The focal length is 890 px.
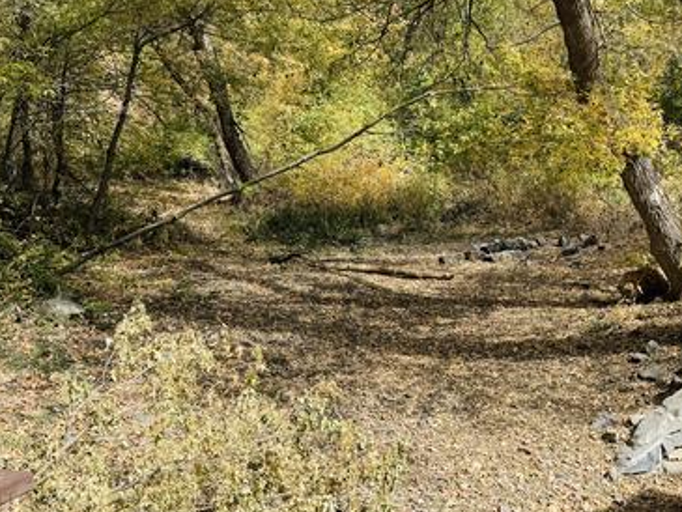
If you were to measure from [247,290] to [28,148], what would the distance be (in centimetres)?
284

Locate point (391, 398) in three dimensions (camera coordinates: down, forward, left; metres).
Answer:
(1.07, 6.65, -0.39)

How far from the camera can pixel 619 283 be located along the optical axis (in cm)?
989

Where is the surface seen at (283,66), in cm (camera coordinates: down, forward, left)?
(-280, 1320, 83)

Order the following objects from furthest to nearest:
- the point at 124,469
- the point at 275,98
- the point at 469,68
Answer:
the point at 275,98 > the point at 469,68 > the point at 124,469

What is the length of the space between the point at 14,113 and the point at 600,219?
960cm

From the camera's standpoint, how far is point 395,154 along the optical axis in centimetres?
1668

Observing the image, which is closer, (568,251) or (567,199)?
(568,251)

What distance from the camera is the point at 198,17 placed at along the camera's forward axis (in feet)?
31.1

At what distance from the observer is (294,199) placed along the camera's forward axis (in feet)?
50.2

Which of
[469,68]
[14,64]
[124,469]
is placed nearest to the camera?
[124,469]

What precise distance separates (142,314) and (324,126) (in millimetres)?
11100

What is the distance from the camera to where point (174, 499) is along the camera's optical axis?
4.06m

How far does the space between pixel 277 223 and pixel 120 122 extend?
4.79m

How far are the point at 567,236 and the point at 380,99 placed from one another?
187 inches

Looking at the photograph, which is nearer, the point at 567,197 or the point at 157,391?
the point at 157,391

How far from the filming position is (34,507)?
4.03 meters

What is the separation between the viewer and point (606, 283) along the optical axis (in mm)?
10336

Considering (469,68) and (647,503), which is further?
(469,68)

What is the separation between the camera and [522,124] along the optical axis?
845 cm

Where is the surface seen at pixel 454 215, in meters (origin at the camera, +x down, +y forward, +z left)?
(-0.76, 16.50, -2.15)

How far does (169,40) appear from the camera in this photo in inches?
427

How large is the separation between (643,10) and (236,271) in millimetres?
6592
